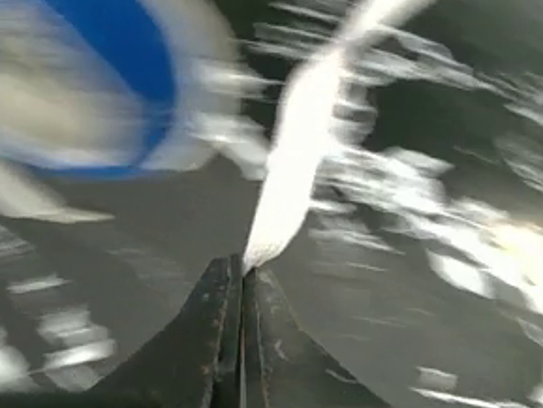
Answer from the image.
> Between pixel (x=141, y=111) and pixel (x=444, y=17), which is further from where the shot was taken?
pixel (x=444, y=17)
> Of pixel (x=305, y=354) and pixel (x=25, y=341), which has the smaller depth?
pixel (x=305, y=354)
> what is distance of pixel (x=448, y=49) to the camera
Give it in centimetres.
22.8
